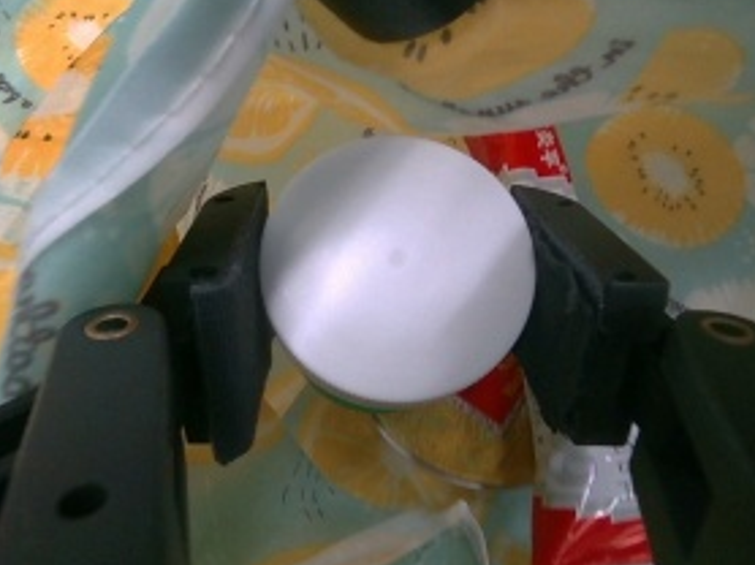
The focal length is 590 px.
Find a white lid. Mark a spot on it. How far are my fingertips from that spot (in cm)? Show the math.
Where the fingertips would meet: at (373, 262), depth ≈ 10.8 cm
White lid: at (395, 270), depth ≈ 7.9 cm
Ahead = object depth - fingertip depth = 7.9 - 10.8 = -2.9 cm
Right of the fingertips ≈ 0.2 cm
Down from the fingertips ≈ 0.2 cm
Straight-line distance = √(ahead² + right² + down²) = √((-2.9)² + 0.2² + 0.2²) = 2.9 cm
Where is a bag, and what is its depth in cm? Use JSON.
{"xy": [710, 167], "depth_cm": 18.2}
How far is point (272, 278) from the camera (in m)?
0.081
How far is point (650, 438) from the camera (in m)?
0.076
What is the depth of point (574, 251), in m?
0.083
